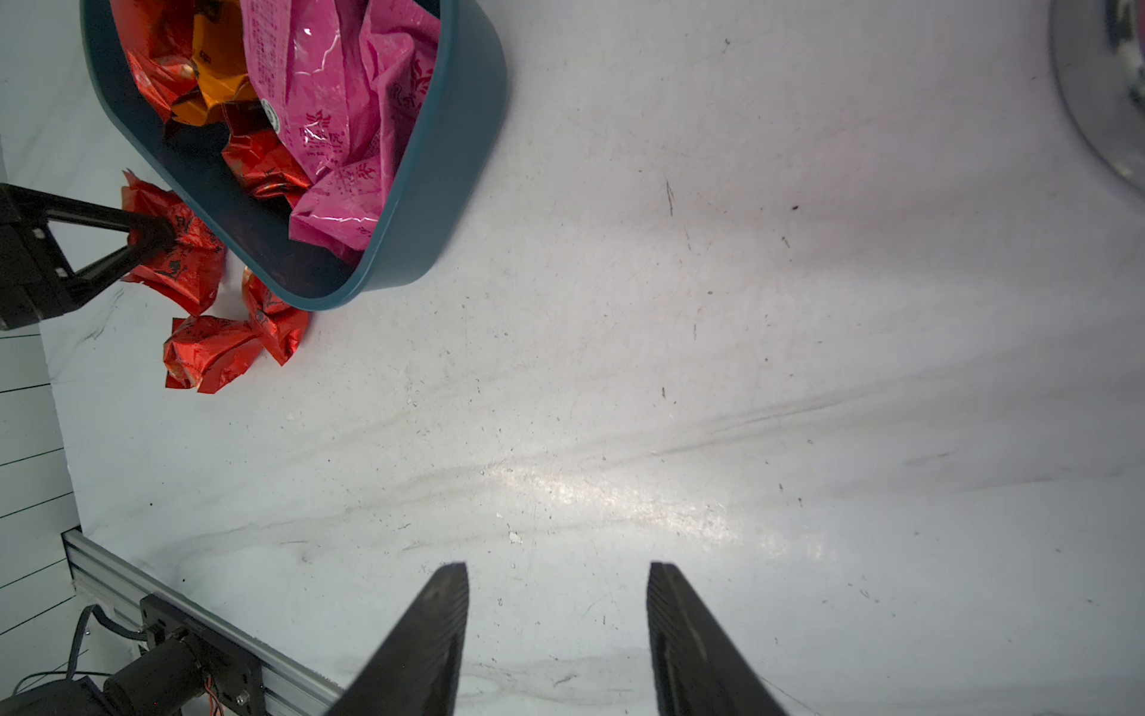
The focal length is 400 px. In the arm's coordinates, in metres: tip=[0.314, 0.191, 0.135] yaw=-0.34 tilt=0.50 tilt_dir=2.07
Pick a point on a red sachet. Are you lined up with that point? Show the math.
Red sachet: at (212, 349)
Going straight down, the gripper lands at: (651, 435)
Gap right in the image ~ -0.288 m
Gap up in the image ~ 0.030 m
Image right, in the arm's axes = (cos(yaw), sin(yaw)) = (cos(-0.34), sin(-0.34)) = (0.943, -0.333)
Image up, in the arm's axes = (-sin(yaw), cos(yaw)) = (0.333, 0.943)
Move = gap right * image right + gap up * image up = -0.288 * (0.943, -0.333) + 0.030 * (0.333, 0.943) = (-0.262, 0.124) m
Target = tip + move = (0.314, 0.191) + (-0.262, 0.124) = (0.052, 0.315) m
Distance to move = sqrt((-0.262)**2 + 0.124**2) = 0.290 m
Lined up (within 0.02 m)? 0.290 >= 0.02, so no
